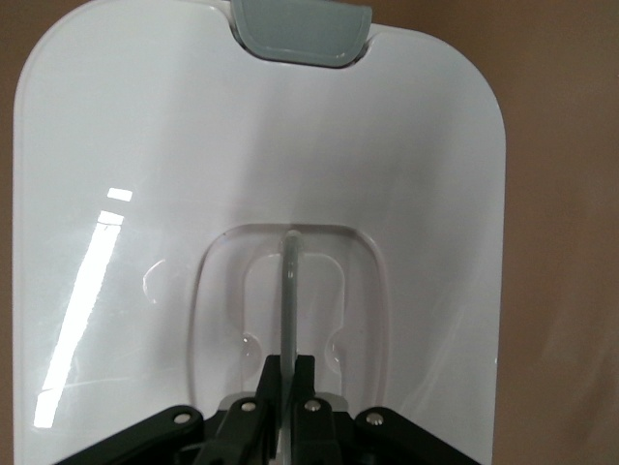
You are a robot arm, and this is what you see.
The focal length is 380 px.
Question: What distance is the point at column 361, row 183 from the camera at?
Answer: 7.4 in

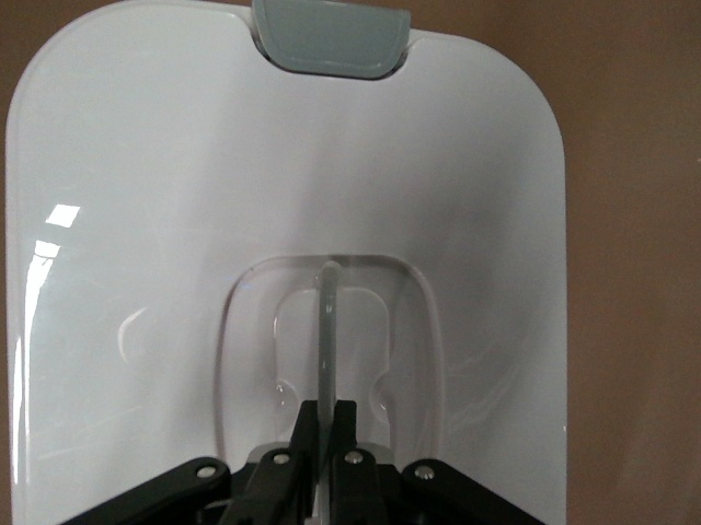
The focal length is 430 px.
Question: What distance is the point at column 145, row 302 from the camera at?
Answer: 6.9 in

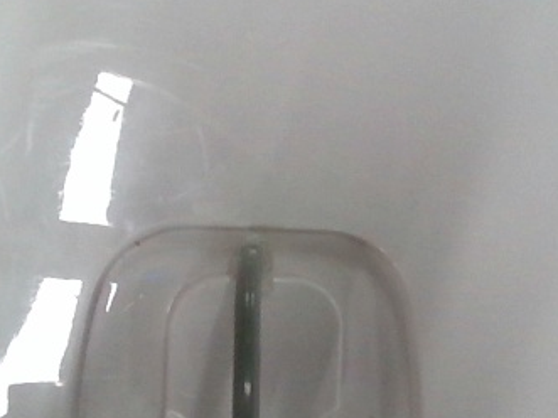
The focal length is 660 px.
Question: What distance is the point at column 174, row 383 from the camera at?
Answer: 7.1 in

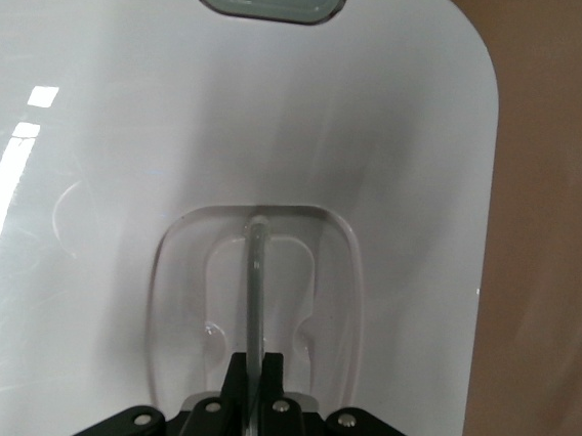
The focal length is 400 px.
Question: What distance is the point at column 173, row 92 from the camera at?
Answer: 6.9 in

